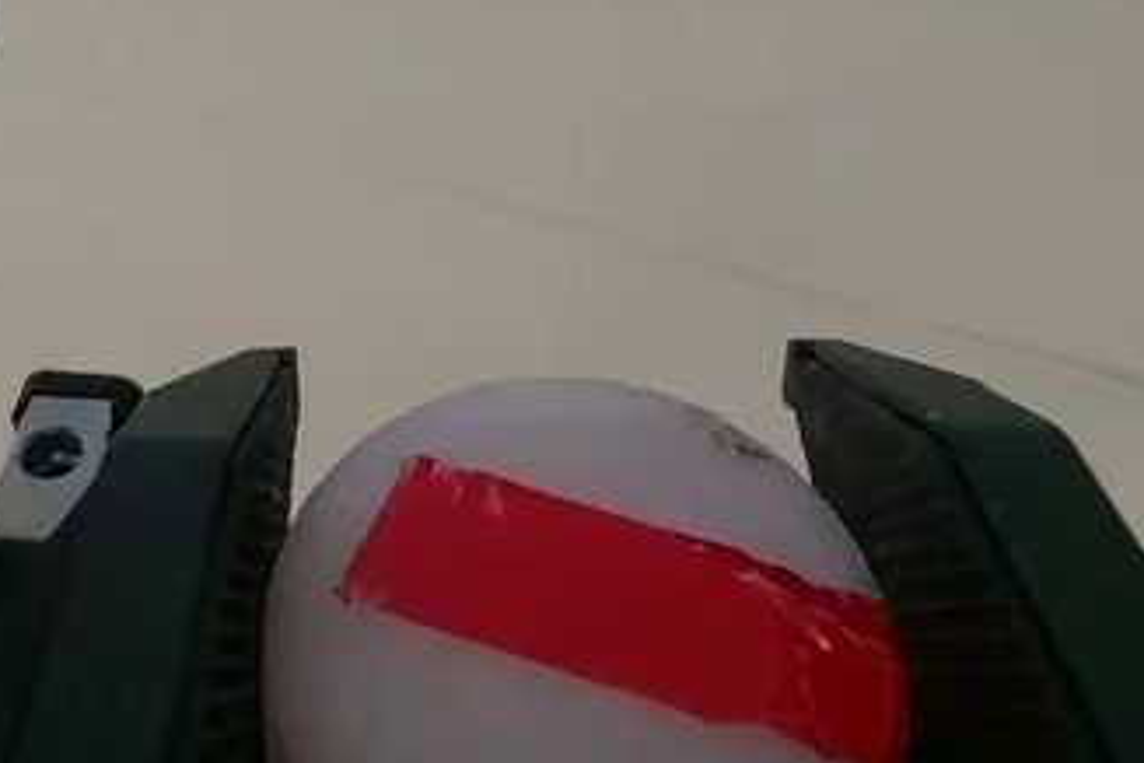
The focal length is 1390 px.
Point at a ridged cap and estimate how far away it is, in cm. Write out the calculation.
Position in the image: (592, 729)
Edges: (271, 738), (904, 738)
Span in pixels = 904 − 271 = 633 px
Physical span ≈ 3.3 cm
Distance from the camera = focal length × physical span ÷ span in pixels = 1390 × 3.3 ÷ 633 = 7.2 cm
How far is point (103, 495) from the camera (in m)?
0.075
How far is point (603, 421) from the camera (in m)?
0.083
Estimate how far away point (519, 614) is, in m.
0.073
